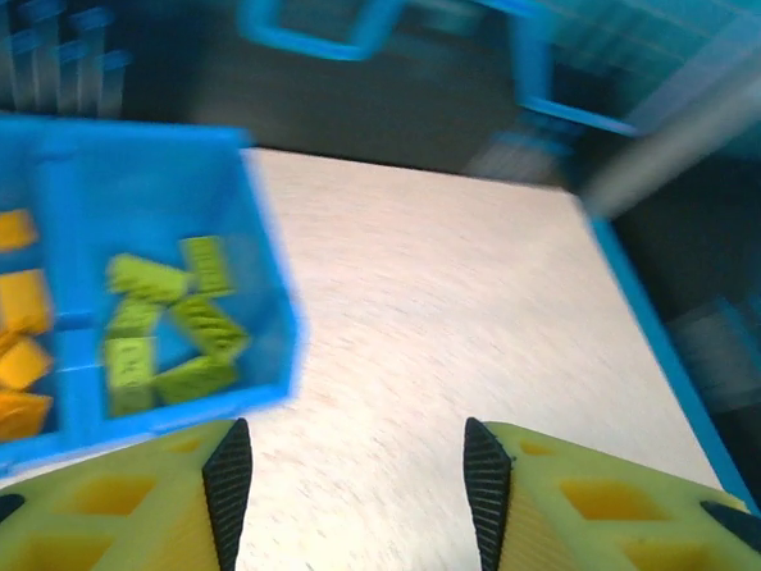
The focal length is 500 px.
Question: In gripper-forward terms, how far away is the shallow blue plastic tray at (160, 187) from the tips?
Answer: around 37.9 cm

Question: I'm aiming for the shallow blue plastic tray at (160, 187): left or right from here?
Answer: left

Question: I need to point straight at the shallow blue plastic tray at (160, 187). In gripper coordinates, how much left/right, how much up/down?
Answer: left 18.8 cm; down 7.7 cm

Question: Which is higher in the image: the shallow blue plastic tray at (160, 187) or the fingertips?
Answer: the shallow blue plastic tray at (160, 187)

